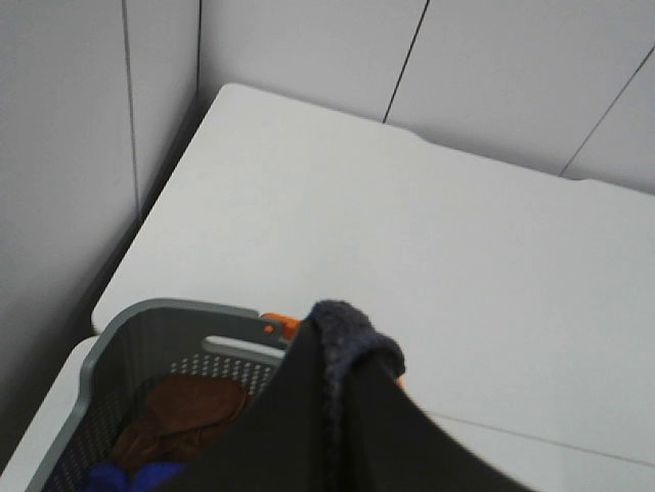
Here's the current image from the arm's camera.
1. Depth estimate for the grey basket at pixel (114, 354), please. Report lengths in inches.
~17.1 in
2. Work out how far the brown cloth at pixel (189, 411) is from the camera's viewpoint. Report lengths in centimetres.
~50.2 cm
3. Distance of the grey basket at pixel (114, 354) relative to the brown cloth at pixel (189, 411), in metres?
~0.111 m
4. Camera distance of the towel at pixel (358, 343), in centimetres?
~10.0 cm
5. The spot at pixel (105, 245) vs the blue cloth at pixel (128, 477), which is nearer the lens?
The blue cloth at pixel (128, 477)
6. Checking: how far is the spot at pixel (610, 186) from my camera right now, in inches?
~43.1 in
